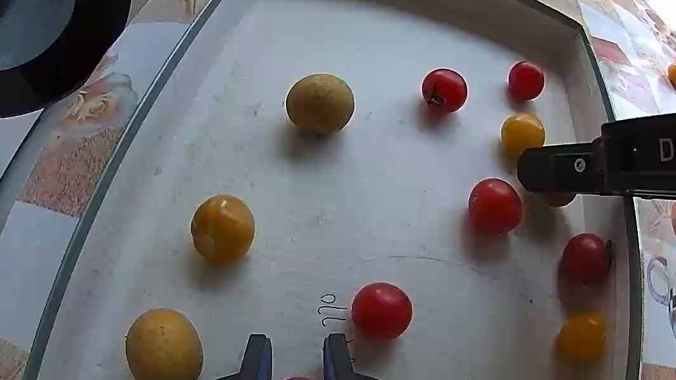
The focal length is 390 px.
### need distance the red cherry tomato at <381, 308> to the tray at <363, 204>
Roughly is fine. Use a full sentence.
In the real scene, the red cherry tomato at <381, 308> and the tray at <363, 204> are separated by 5 cm, point to point.

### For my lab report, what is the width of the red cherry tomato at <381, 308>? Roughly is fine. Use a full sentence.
Measured across, the red cherry tomato at <381, 308> comes to 2 cm.

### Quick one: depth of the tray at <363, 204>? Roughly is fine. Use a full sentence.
The range from the camera to the tray at <363, 204> is 15 cm.

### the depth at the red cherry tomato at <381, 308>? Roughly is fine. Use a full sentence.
The range from the camera to the red cherry tomato at <381, 308> is 12 cm.

